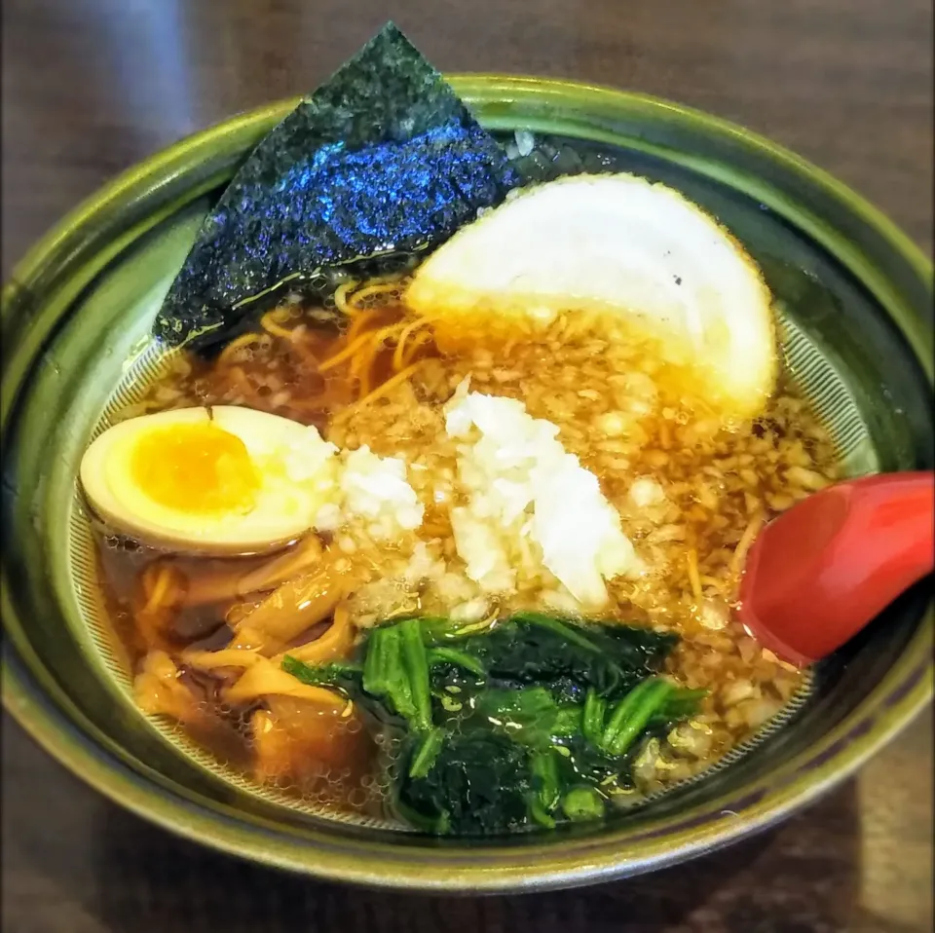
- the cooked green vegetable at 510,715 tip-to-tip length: 87 mm
